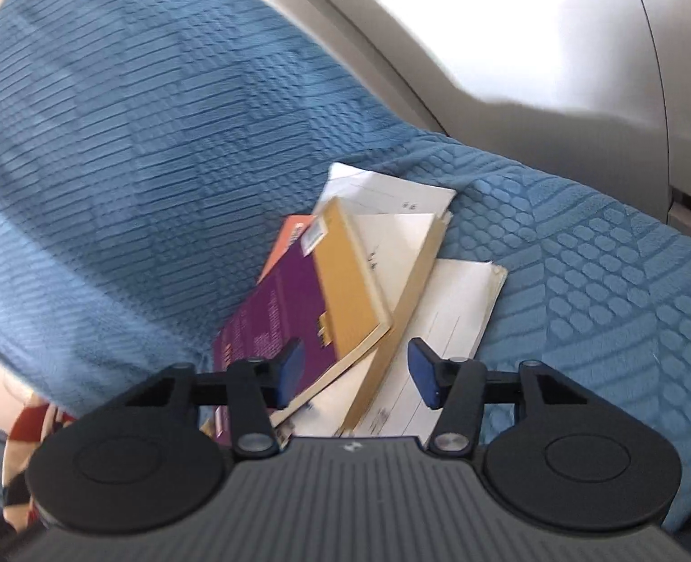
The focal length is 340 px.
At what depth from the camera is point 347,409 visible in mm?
201

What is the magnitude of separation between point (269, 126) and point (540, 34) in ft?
0.778

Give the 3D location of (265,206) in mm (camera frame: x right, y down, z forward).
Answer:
(-76, -70, 304)

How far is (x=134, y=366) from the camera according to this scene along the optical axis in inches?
13.20

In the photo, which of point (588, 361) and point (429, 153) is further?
point (429, 153)

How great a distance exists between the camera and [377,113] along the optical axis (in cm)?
28.6

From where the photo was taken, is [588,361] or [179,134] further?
[179,134]

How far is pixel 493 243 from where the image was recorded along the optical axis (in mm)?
225

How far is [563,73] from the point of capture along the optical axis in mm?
182

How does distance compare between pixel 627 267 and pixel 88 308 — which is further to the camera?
pixel 88 308

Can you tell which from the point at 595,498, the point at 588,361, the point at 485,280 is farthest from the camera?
the point at 485,280

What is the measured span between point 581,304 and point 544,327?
0.026m

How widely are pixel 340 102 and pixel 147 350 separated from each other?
1.043ft

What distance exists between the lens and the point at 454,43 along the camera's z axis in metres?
0.238

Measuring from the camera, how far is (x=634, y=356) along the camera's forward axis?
0.121 m

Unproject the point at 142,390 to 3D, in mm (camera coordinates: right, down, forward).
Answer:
(-54, 29, 74)

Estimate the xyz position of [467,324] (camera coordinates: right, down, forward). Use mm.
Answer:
(75, 27, 196)

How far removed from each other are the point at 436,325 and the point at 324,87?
222mm

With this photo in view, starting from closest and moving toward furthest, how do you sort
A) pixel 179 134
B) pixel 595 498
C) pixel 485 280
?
1. pixel 595 498
2. pixel 485 280
3. pixel 179 134

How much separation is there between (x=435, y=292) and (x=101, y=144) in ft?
1.021

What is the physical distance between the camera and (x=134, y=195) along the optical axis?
0.837 ft

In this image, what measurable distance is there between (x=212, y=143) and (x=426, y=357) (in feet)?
0.837

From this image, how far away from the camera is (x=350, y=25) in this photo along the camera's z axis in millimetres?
297
